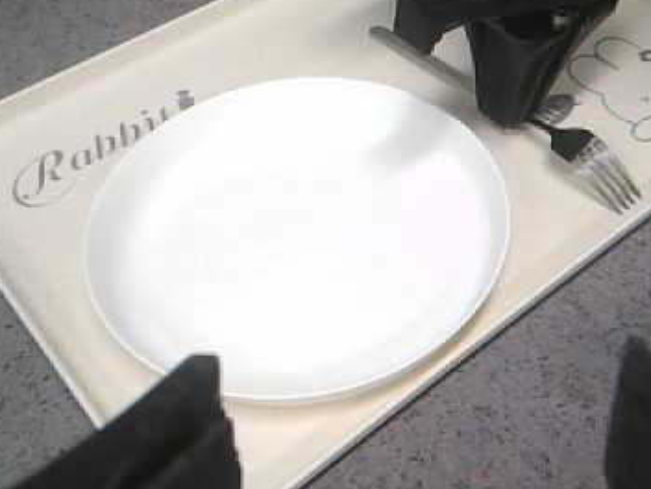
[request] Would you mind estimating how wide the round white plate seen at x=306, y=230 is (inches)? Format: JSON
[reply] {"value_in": 7.1}
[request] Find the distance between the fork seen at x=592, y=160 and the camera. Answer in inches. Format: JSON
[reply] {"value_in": 16.7}
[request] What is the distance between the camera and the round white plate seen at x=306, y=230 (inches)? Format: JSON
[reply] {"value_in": 16.2}
